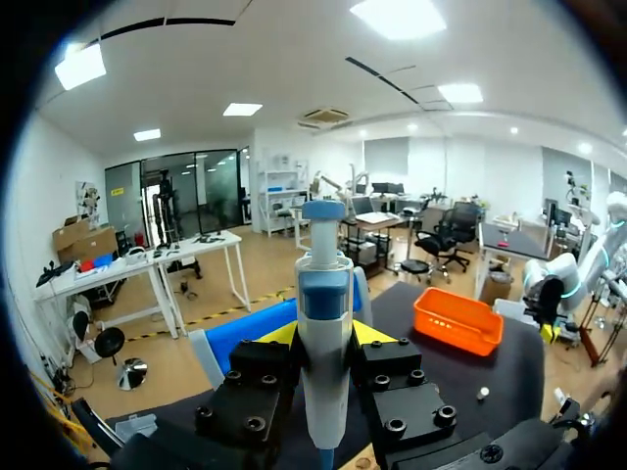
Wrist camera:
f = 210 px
Q1. Which is nearer in depth, the pipette at column 323, row 334 or the surface at column 440, row 350?
A1. The pipette at column 323, row 334

Q2. Which is nearer in depth, the surface at column 286, row 202 or the surface at column 344, row 195?
A2. The surface at column 344, row 195

Q3. Which is nearer in depth, the surface at column 254, row 173 or the surface at column 392, row 156?
A3. The surface at column 254, row 173

Q4. Which is nearer in depth, the surface at column 355, row 143 or the surface at column 173, row 197?
A4. The surface at column 173, row 197

Q5. how far the pipette at column 323, row 334 from the surface at column 440, row 350
A5. 0.56 m

Q6. need distance the surface at column 392, row 156 to the surface at column 344, row 195
A6. 3.58 m

